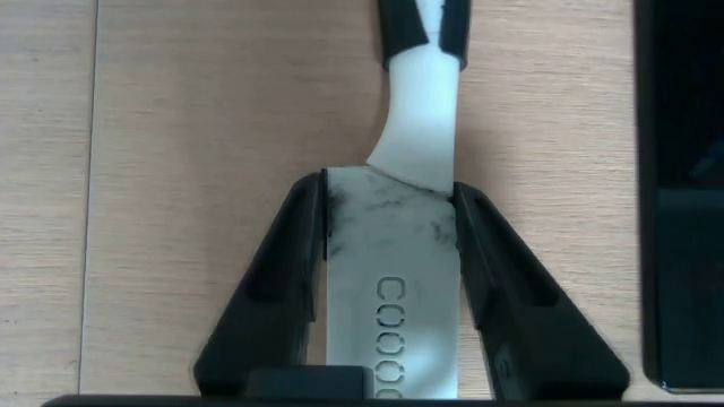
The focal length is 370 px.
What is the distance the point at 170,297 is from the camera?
135mm

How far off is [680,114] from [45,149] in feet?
0.80

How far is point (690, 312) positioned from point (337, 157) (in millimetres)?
149

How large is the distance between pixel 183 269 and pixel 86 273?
35mm

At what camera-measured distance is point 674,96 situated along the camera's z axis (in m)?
0.14

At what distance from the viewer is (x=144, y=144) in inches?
5.52

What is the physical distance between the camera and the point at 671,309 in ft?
0.47

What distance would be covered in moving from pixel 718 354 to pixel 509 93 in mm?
129

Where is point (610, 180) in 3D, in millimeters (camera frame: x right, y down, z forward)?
(102, -10, 149)

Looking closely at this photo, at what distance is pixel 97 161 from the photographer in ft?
0.45

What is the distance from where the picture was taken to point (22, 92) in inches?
5.49

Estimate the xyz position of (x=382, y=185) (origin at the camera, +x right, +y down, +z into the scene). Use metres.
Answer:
(0.008, -0.006, 0.125)

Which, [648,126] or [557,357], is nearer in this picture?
[557,357]

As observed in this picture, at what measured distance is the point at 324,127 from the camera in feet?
0.47

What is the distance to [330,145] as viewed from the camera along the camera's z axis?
144 millimetres

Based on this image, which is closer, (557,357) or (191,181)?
(557,357)

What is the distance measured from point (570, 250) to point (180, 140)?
0.16 metres

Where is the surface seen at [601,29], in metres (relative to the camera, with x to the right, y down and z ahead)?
(0.101, -0.073, 0.154)

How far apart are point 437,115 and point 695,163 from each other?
0.11m

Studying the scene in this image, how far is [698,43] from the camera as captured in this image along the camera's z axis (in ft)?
0.48

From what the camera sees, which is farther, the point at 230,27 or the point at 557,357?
the point at 230,27
